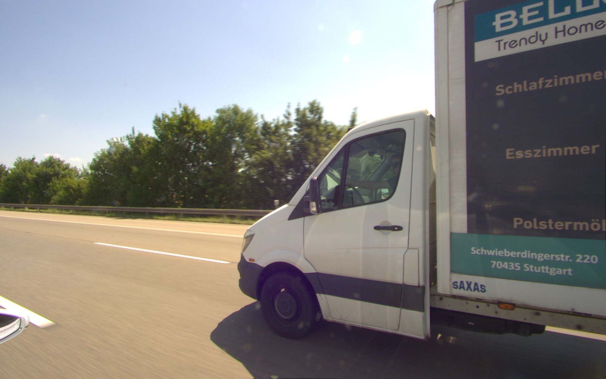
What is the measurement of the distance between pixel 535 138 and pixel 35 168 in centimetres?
5750

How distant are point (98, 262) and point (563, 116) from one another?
8526mm

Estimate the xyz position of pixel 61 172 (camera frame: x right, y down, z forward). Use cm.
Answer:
(-3143, -281, 4019)

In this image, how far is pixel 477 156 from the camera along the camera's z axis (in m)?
2.70

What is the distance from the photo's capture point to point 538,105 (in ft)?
6.82

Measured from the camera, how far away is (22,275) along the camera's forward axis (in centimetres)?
602

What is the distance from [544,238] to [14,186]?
2380 inches

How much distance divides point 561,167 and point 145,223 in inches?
756

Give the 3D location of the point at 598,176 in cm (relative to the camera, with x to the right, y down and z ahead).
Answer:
(184, -11, 193)

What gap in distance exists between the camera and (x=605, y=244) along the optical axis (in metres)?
1.90

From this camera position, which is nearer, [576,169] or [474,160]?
[576,169]

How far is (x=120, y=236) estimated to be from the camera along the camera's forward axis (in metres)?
12.1

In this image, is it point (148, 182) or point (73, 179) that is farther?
point (73, 179)

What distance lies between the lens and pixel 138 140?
2936 centimetres

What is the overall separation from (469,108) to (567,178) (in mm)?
861

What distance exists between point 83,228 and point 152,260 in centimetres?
1029

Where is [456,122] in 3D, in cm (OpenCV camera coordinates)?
(127, -58, 257)

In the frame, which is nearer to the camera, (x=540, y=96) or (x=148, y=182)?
(x=540, y=96)

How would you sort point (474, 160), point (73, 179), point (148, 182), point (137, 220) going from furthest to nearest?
point (73, 179)
point (148, 182)
point (137, 220)
point (474, 160)

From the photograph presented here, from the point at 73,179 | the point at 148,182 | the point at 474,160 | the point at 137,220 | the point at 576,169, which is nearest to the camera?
the point at 576,169

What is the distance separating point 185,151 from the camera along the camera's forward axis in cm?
2553

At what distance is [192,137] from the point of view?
86.9 feet

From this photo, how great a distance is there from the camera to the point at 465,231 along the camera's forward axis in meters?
2.39
